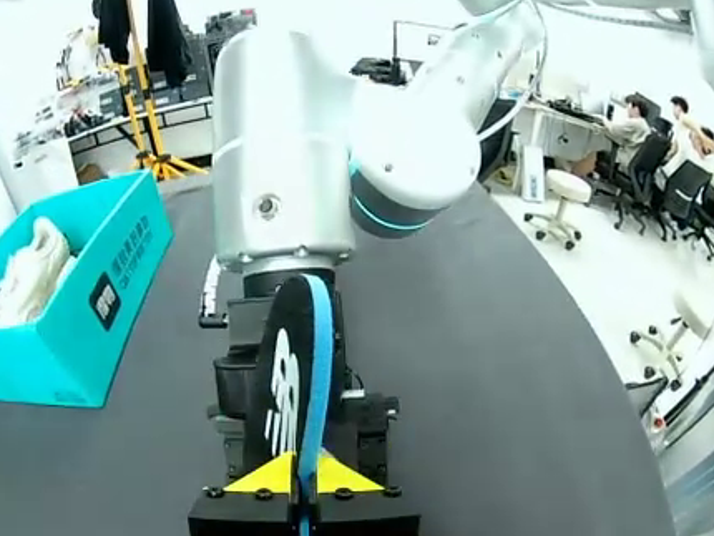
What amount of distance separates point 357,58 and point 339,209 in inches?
111.74

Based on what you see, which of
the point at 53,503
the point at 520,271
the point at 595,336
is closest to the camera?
the point at 53,503

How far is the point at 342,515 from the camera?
0.067 metres

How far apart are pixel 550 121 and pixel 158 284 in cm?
318.9

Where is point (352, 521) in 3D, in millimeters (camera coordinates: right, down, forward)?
(1, 57, 64)

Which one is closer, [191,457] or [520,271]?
[191,457]

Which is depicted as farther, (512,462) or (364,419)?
(512,462)

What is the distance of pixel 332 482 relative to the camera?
8.3 cm

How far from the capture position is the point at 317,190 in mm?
208

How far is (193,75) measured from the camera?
2010 mm

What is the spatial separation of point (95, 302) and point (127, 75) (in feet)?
7.903

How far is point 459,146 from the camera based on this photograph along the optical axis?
0.253 meters

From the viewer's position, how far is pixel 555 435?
11.95 inches

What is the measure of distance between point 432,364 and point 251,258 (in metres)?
0.256

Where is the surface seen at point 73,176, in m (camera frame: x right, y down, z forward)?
(-2.174, -0.839, 2.052)

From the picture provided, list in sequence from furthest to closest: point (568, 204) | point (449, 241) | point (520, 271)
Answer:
point (568, 204) → point (449, 241) → point (520, 271)

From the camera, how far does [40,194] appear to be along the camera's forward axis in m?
1.912

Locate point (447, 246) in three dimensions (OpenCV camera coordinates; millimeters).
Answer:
(149, -38, 566)

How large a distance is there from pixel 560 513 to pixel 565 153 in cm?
338.7

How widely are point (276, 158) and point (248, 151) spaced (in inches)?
0.74

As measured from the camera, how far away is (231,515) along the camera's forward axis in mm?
61

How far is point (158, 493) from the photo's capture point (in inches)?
9.26
